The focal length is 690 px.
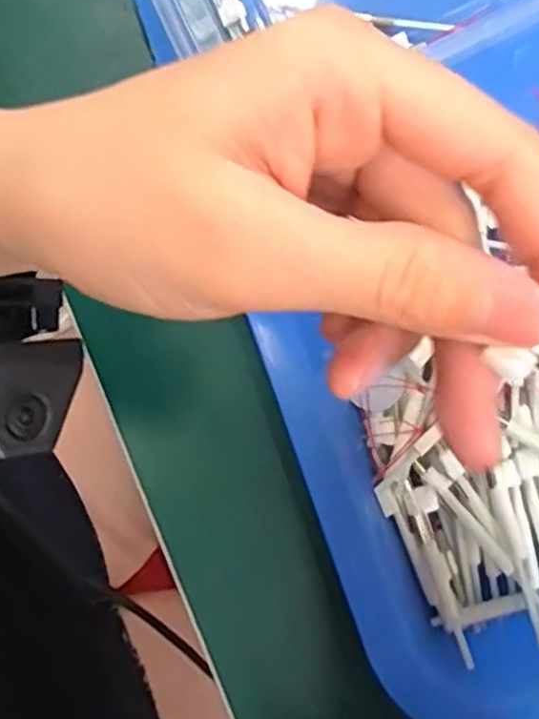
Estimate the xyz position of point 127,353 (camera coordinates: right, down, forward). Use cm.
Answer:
(-5.3, -0.5, 26.2)

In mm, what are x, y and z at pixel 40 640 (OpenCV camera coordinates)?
(-133, 156, 443)

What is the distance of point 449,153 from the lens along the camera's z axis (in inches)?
4.90

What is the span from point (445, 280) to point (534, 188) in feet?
0.077

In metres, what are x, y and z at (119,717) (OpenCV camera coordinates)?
(-0.086, 0.199, 0.450)

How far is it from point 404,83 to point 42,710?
16.88 inches

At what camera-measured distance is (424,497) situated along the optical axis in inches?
9.69

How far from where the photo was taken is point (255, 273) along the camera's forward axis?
0.396ft

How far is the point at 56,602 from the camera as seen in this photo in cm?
44.7

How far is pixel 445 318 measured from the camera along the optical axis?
0.419 feet

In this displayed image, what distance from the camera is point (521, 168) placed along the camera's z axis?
0.122 meters

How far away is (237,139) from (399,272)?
3.7 cm

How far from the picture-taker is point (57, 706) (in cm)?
44.2

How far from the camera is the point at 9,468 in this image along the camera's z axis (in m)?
0.431

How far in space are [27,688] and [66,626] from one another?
3.5cm

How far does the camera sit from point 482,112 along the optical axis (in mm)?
121
